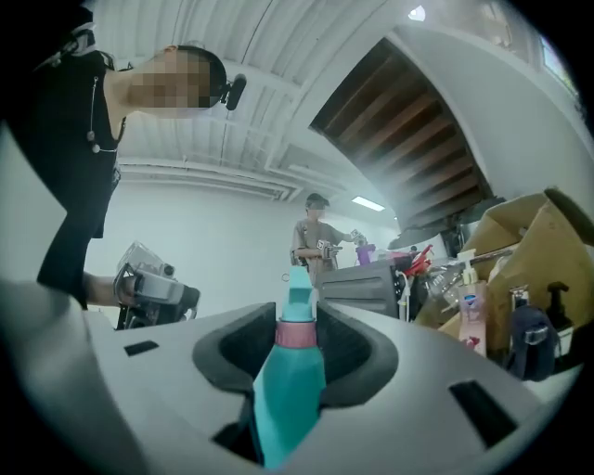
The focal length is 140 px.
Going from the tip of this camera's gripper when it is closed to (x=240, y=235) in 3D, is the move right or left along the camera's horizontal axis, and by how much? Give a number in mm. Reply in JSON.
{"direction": "left", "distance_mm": 823}

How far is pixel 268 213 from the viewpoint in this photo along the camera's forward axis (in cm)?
228.8

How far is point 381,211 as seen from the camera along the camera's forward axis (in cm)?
374.7

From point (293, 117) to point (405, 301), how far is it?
1.692 m

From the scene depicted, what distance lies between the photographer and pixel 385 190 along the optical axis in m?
1.610

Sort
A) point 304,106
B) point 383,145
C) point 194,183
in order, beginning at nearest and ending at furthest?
point 304,106 < point 383,145 < point 194,183

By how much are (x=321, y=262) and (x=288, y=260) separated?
1051 millimetres

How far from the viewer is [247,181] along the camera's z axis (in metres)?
1.963

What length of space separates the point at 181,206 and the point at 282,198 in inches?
64.30

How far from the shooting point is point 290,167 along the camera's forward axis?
1790 mm

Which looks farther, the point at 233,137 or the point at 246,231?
the point at 246,231

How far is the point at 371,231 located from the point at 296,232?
2724 mm

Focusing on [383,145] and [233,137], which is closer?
[383,145]

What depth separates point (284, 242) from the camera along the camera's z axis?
2235mm

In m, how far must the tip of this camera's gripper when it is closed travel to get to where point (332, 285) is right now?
0.745

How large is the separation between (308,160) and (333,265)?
1639mm

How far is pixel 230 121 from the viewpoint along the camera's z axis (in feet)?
3.888

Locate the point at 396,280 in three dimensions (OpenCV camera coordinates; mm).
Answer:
(402, 182, 480)

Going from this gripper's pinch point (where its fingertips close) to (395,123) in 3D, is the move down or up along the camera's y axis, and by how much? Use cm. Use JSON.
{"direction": "up", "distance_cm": 119.6}

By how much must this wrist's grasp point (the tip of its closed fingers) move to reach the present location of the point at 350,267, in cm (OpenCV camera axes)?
(28.1, 11.2, 57.5)

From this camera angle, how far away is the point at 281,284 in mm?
1991

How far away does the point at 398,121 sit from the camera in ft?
3.256

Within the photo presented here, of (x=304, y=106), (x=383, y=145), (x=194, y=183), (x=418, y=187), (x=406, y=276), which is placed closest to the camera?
(x=406, y=276)

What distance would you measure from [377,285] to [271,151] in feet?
5.504

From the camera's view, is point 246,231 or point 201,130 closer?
point 201,130

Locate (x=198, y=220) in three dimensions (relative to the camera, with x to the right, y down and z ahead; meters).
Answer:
(-1.438, -0.223, 1.793)

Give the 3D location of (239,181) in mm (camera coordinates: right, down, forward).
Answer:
(-845, -807, 1924)
